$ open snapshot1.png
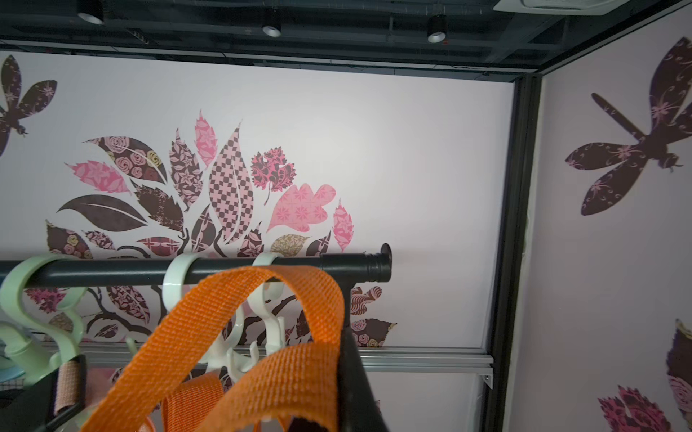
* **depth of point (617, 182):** 0.324 meters.
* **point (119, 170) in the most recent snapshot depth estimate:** 0.467 meters.
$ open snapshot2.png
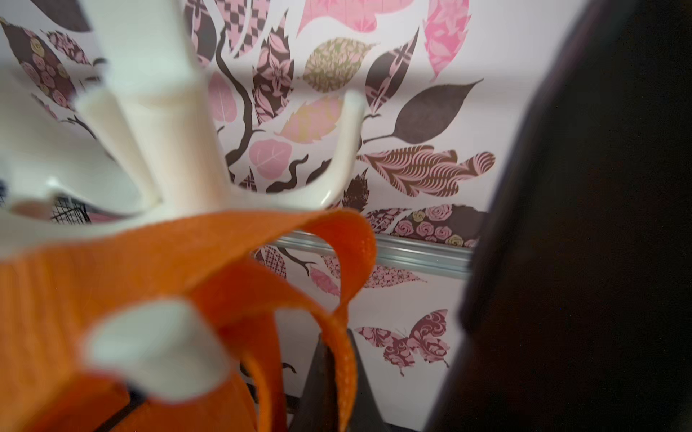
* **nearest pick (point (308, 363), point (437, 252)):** Point (437, 252).
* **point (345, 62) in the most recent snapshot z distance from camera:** 0.281 meters.
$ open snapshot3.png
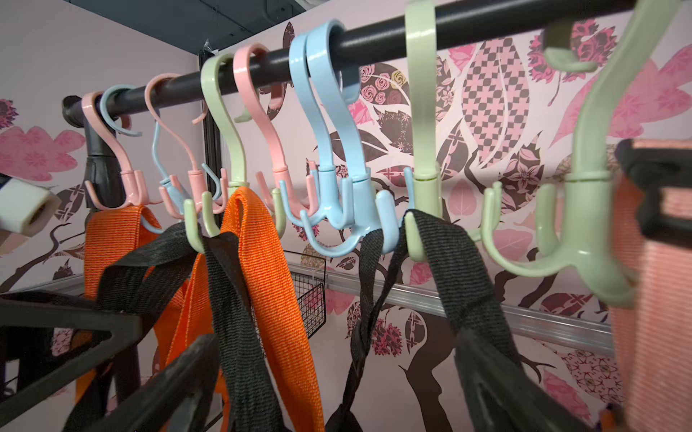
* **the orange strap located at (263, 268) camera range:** 0.151 meters.
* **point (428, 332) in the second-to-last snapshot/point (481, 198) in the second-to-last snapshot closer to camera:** Point (481, 198) in the second-to-last snapshot.
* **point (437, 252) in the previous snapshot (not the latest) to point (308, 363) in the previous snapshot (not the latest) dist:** 0.386 meters.
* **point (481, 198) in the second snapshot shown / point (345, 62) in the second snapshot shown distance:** 0.235 meters.
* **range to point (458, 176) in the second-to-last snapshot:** 0.313 meters.
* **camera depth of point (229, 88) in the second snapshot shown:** 0.321 meters.
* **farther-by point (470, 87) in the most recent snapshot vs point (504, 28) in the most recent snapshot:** 0.270 meters.
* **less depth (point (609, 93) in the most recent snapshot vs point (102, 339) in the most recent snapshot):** Point (609, 93) in the most recent snapshot.
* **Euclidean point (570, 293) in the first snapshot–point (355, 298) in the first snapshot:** 0.357 meters.
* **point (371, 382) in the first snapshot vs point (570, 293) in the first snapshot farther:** Point (371, 382) in the first snapshot.
